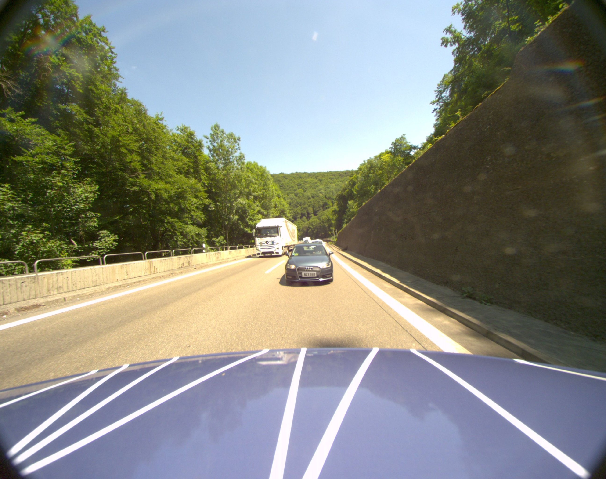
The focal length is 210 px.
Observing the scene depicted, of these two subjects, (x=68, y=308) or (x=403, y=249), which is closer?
(x=68, y=308)

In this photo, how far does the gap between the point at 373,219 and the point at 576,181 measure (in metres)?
12.2

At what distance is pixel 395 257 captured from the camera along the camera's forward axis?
927cm

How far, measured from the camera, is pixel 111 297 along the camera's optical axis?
7112 millimetres

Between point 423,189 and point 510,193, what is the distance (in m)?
4.02

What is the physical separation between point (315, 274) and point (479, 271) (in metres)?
4.57

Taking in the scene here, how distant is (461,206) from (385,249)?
543cm

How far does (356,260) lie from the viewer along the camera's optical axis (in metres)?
14.1

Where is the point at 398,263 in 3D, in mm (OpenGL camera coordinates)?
(3937, -906, -8927)

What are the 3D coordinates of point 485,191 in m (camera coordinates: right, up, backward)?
(4.20, 1.17, -4.94)

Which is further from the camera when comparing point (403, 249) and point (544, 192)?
point (403, 249)

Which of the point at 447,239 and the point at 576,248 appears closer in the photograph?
the point at 576,248

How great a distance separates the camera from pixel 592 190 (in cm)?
296

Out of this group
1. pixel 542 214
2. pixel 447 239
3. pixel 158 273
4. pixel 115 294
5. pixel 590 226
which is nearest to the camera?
pixel 590 226

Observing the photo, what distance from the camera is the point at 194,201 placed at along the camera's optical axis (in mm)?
25756

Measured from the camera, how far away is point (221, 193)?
28.1 metres

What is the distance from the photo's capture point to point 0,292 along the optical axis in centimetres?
535

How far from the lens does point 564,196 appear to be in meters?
3.28

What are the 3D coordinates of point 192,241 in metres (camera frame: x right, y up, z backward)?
(-11.74, 0.08, -22.45)

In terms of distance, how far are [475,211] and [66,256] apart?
679 inches

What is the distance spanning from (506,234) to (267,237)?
705 inches

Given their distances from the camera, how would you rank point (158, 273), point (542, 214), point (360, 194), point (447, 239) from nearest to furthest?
point (542, 214) < point (447, 239) < point (158, 273) < point (360, 194)

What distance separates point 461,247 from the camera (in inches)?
209
